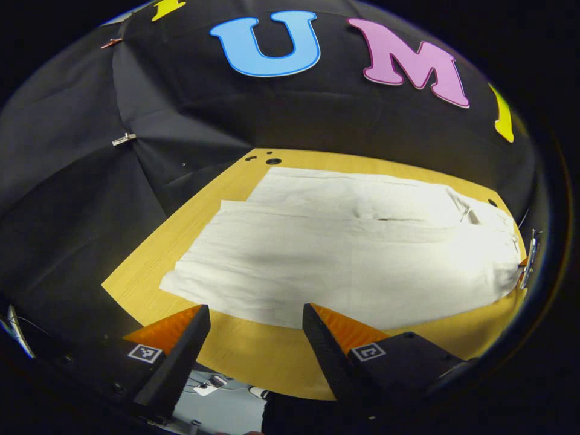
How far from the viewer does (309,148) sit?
69.9cm

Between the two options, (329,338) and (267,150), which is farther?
(267,150)

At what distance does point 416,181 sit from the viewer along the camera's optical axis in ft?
1.682

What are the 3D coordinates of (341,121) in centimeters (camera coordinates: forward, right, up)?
(54.1, 18.0, 34.6)

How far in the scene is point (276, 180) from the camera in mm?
529

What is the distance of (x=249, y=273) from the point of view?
0.947ft

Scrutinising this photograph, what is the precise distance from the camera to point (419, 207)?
0.410 m

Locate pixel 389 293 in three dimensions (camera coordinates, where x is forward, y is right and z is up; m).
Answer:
(0.243, 0.155, -0.125)

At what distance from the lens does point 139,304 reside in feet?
0.729

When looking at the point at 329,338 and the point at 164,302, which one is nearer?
the point at 329,338

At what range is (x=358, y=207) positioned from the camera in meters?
0.421

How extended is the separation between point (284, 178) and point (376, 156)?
14.65 inches

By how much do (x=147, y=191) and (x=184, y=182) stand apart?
0.581ft

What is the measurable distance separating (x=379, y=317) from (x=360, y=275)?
8.2 cm

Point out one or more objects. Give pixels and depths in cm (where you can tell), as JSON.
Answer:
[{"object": "wooden table", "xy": [256, 362], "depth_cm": 17.3}, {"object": "gathered waist", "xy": [497, 241]}]

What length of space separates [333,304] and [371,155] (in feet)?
1.973

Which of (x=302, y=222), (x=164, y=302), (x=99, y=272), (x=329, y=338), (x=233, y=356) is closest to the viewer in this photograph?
(x=329, y=338)

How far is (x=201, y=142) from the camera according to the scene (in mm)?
687
